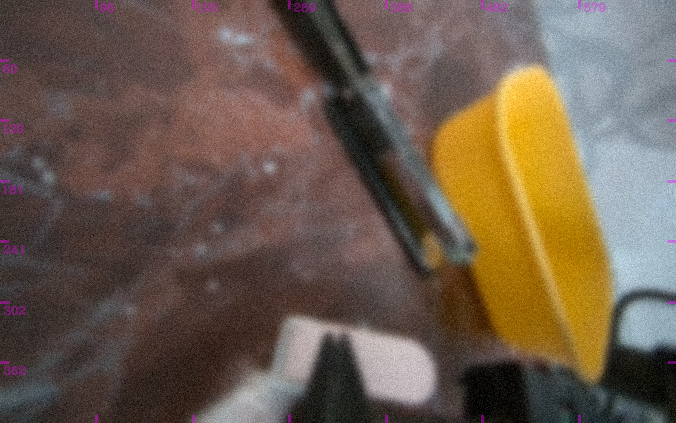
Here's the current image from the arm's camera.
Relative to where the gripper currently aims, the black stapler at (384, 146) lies 3.2 cm right and 5.3 cm up.
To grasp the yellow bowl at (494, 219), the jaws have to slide right.
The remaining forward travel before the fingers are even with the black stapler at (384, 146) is 9.2 cm.
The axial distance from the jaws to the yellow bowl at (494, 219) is 9.6 cm.
